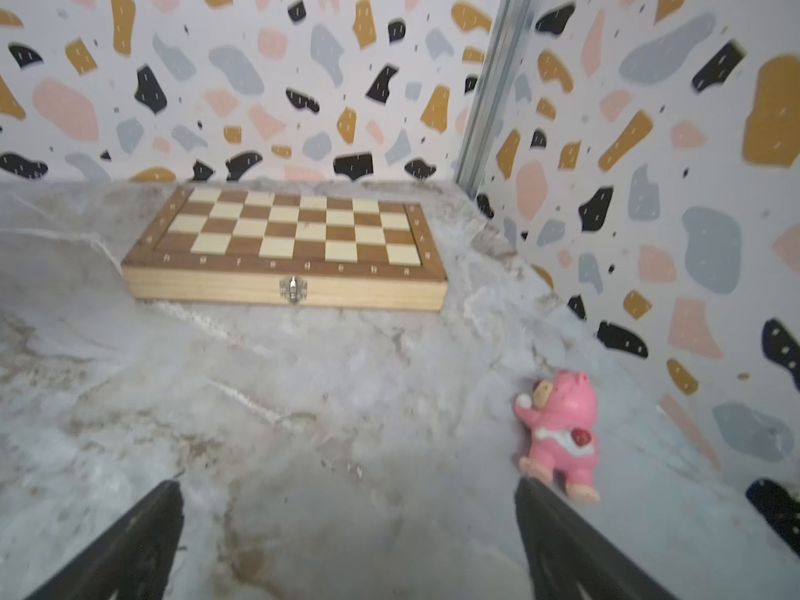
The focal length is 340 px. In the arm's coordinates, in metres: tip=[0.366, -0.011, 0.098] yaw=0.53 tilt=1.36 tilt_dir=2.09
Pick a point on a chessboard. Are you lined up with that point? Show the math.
Chessboard: pixel (292, 237)
Where the gripper would land if lowered vertically: (334, 590)
Error right in the picture ≈ -0.047 m
Error up in the picture ≈ 0.210 m
Picture right, in the arm's axes = (cos(yaw), sin(yaw)) = (cos(0.53), sin(0.53)) = (0.863, 0.506)
Picture up, in the arm's axes = (-sin(yaw), cos(yaw)) = (-0.506, 0.863)
Move = error right × picture right + error up × picture up = -0.047 × (0.863, 0.506) + 0.210 × (-0.506, 0.863) = (-0.147, 0.157) m
Target = tip + move = (0.366, -0.011) + (-0.147, 0.157) = (0.219, 0.146) m
Distance to move = √((-0.147)² + 0.157²) = 0.215 m
Lined up (within 0.02 m)? 0.215 ≥ 0.02, so no
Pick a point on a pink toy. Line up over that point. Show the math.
Pink toy: pixel (561, 433)
Where the gripper would land if lowered vertically: (334, 590)
Error right in the picture ≈ 0.117 m
Error up in the picture ≈ 0.060 m
Picture right, in the arm's axes = (cos(yaw), sin(yaw)) = (cos(0.53), sin(0.53)) = (0.863, 0.506)
Picture up, in the arm's axes = (-sin(yaw), cos(yaw)) = (-0.506, 0.863)
Move = error right × picture right + error up × picture up = 0.117 × (0.863, 0.506) + 0.060 × (-0.506, 0.863) = (0.071, 0.111) m
Target = tip + move = (0.366, -0.011) + (0.071, 0.111) = (0.437, 0.100) m
Distance to move = √(0.071² + 0.111²) = 0.132 m
Lined up before moving (within 0.02 m)? 0.132 ≥ 0.02, so no
